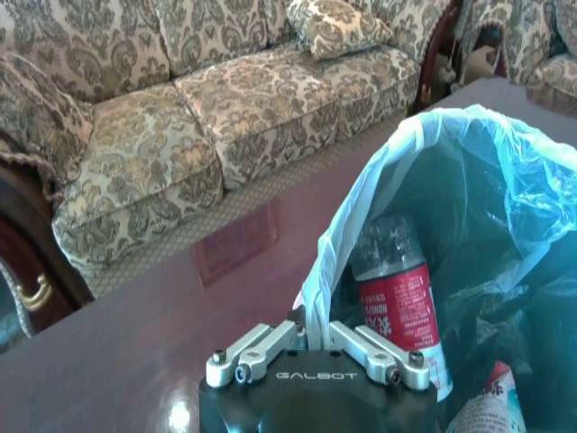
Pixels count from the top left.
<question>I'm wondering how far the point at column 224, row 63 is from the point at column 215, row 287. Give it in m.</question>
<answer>roughly 1.089 metres</answer>
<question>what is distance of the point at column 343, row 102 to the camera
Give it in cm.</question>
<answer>roughly 125.8 centimetres</answer>
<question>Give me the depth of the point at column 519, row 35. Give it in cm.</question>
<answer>roughly 135.7 centimetres</answer>
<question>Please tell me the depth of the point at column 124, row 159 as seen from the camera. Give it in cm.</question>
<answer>roughly 97.1 centimetres</answer>
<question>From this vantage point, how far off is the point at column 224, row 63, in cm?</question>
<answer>roughly 144.5 centimetres</answer>
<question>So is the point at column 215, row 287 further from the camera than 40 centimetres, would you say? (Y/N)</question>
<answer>Y</answer>
